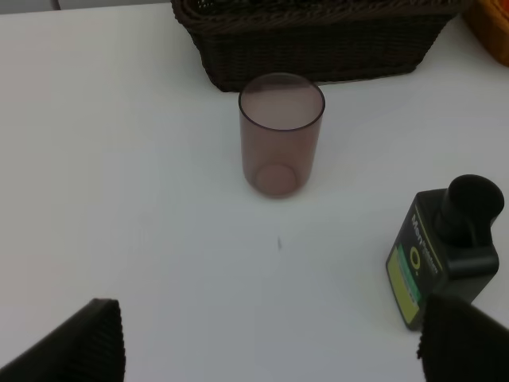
Could you tell me the width of the translucent pinkish cup? -> That'd be about 61 millimeters.
Along the viewing direction, how far away is the translucent pinkish cup? -> Its depth is about 349 millimeters.
Please estimate the real-world length of the translucent pinkish cup, taking its longest visible dimension. -> About 106 millimeters.
